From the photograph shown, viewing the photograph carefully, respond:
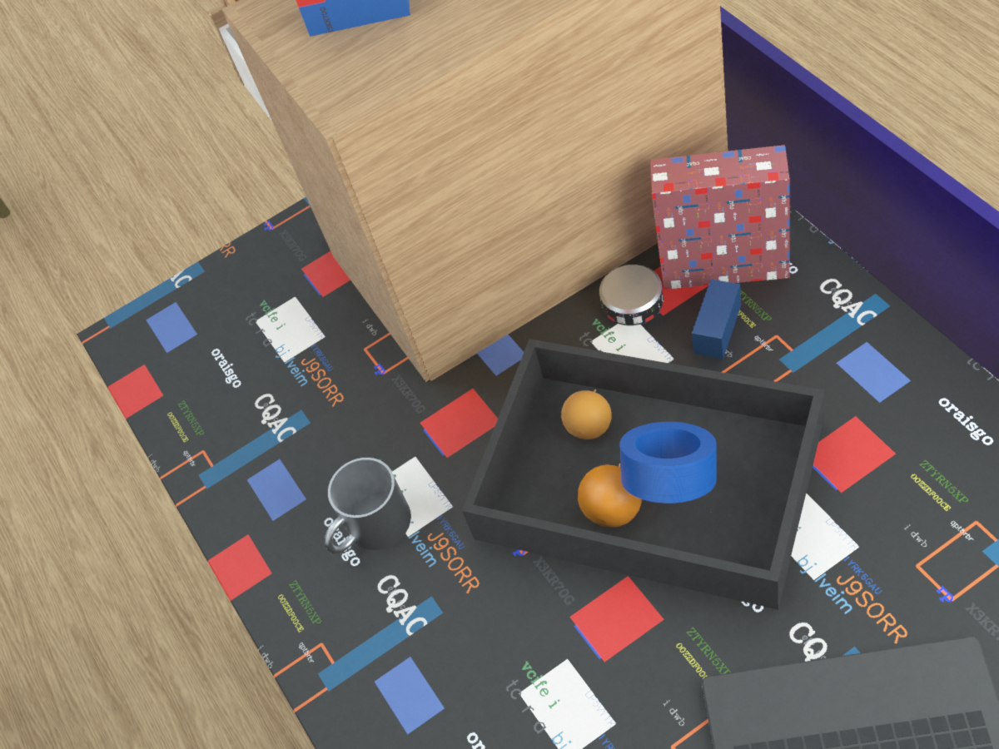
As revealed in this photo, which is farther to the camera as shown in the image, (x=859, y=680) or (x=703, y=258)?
(x=703, y=258)

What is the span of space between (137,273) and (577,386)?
1.466 m

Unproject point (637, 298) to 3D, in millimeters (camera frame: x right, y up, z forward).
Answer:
(185, 102, 1722)

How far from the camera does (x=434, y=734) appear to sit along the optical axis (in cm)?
146.5

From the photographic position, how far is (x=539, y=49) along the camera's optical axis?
1.447 metres

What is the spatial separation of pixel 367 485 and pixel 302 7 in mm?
594

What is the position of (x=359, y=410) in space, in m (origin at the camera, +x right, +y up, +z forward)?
(-0.191, -0.049, 1.745)

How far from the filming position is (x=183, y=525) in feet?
7.963

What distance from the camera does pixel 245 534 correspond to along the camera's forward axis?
166.5 centimetres

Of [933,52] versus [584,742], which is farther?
[933,52]

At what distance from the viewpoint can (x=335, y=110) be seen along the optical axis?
139.9cm

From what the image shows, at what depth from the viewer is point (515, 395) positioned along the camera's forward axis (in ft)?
5.313

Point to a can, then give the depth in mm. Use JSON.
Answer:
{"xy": [631, 295], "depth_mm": 1727}

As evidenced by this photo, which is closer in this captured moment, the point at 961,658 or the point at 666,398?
the point at 961,658

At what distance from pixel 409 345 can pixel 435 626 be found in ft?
1.243

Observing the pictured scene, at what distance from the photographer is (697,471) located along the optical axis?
145.1 centimetres

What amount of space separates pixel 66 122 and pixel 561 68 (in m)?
2.054

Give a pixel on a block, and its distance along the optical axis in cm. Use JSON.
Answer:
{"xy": [716, 319], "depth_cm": 166.3}

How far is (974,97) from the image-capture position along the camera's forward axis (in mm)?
2669
